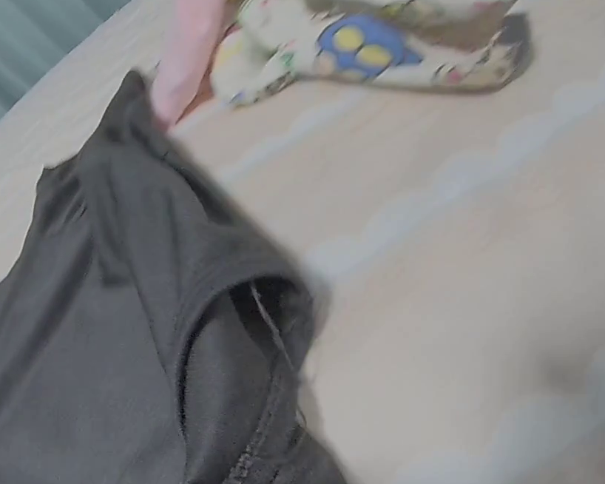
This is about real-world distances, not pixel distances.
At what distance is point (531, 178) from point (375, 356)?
78 mm

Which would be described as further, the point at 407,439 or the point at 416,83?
the point at 416,83

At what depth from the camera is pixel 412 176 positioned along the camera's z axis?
0.143 meters

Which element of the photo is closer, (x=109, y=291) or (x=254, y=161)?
(x=109, y=291)

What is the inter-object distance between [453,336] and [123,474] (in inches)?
4.29

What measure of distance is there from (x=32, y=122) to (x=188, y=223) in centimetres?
59.6

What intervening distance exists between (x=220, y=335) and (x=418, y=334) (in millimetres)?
55

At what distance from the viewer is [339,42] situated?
0.176m

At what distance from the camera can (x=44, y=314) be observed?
164mm

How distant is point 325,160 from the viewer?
16.5 cm

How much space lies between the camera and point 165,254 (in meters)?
0.133

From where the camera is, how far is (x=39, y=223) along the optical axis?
0.227m

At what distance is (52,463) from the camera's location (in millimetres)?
109

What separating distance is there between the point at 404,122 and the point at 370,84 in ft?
0.111

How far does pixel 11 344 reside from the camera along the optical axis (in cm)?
16.4

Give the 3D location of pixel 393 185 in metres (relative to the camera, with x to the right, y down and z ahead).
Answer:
(0.033, -0.021, 0.144)

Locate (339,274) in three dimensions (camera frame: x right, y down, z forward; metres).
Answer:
(0.012, 0.010, 0.129)

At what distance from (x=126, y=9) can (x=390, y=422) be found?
1.037m

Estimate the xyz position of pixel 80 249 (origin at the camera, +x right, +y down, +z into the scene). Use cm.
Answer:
(-11.3, 0.1, 17.5)

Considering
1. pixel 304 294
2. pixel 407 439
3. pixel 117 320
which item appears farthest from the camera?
pixel 117 320

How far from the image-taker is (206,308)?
105mm

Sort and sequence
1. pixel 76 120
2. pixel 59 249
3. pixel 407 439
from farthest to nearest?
pixel 76 120
pixel 59 249
pixel 407 439

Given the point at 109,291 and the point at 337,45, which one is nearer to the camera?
the point at 109,291
